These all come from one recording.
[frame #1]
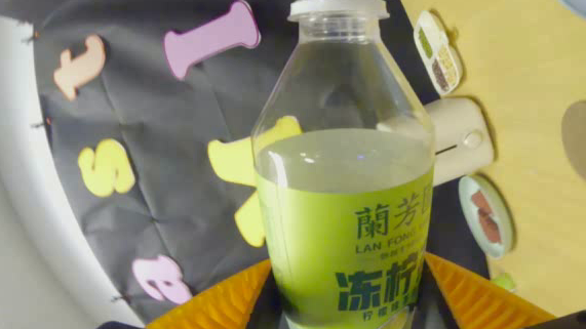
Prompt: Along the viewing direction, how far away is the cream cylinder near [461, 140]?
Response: ~45.1 centimeters

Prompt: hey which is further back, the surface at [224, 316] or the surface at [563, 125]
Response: The surface at [563, 125]

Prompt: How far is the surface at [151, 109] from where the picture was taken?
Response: ~91.4 centimeters

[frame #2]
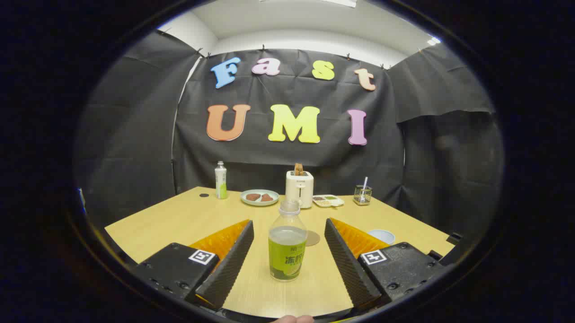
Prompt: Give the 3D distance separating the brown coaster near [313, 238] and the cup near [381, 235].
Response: ~20.4 centimeters

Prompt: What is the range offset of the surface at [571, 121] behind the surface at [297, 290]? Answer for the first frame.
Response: ~16.6 centimeters

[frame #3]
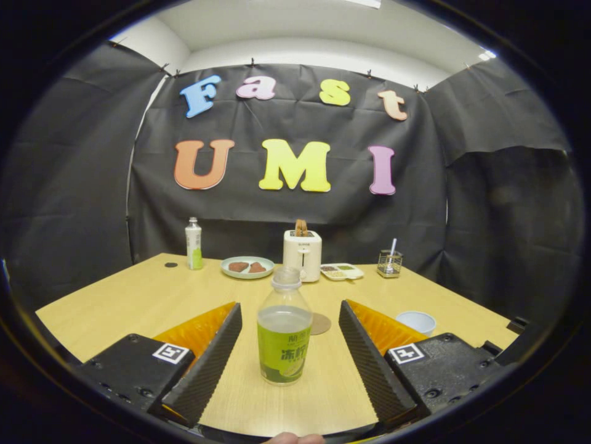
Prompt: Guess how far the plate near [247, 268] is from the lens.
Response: ~71.0 centimeters

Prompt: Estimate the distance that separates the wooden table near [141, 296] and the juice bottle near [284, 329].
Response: ~44.6 centimeters

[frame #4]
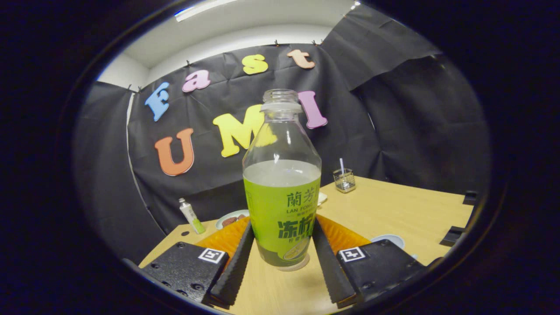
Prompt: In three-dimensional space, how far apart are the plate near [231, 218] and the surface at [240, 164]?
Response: ~33.3 centimeters

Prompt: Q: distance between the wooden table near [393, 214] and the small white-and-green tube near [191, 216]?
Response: ~76.1 centimeters

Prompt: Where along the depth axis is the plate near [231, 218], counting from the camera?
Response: ~59.8 centimeters

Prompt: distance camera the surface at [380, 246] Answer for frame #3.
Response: ~93.9 centimeters

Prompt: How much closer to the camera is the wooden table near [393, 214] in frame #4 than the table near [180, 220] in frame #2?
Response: 7.0 centimeters

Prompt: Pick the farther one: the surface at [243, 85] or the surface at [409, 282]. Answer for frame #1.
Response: The surface at [243, 85]

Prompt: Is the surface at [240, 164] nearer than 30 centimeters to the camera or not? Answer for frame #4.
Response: No

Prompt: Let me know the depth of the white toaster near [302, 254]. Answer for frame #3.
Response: ~61.1 centimeters

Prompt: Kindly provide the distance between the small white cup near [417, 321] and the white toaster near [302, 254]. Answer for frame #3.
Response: ~41.7 centimeters

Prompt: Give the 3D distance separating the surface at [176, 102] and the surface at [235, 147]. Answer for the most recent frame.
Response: ~61.6 centimeters

